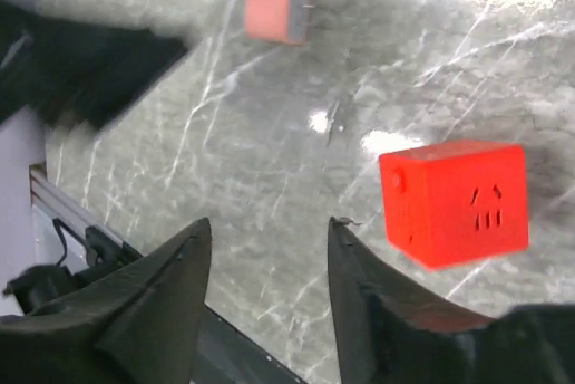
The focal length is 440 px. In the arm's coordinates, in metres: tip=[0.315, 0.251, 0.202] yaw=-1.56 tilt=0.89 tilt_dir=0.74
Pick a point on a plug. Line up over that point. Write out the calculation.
Plug: pixel (278, 12)
Where the gripper would land: (411, 167)
Gap right in the image ≈ -0.128 m
Gap up in the image ≈ 0.088 m
Image right, in the arm's axes = (cos(yaw), sin(yaw)) = (cos(-1.56), sin(-1.56)) = (0.011, -1.000)
Image up, in the arm's axes = (-sin(yaw), cos(yaw)) = (1.000, 0.011)
Move = gap right · image right + gap up · image up = -0.128 · (0.011, -1.000) + 0.088 · (1.000, 0.011) = (0.087, 0.129) m
Target = tip + move = (0.315, 0.251) + (0.087, 0.129) = (0.402, 0.380) m
Length of the move = √(0.087² + 0.129²) = 0.156 m
Lined up already (within 0.02 m)? 0.156 ≥ 0.02, so no
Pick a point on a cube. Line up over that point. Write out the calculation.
Cube: pixel (456, 202)
Where the gripper would land: (411, 167)
Gap right in the image ≈ 0.024 m
Gap up in the image ≈ -0.015 m
Image right, in the arm's axes = (cos(yaw), sin(yaw)) = (cos(-1.56), sin(-1.56)) = (0.011, -1.000)
Image up, in the arm's axes = (-sin(yaw), cos(yaw)) = (1.000, 0.011)
Move = gap right · image right + gap up · image up = 0.024 · (0.011, -1.000) + (-0.015) · (1.000, 0.011) = (-0.015, -0.024) m
Target = tip + move = (0.315, 0.251) + (-0.015, -0.024) = (0.300, 0.227) m
Length of the move = √((-0.015)² + (-0.024)²) = 0.028 m
Lined up already (within 0.02 m)? 0.028 ≥ 0.02, so no
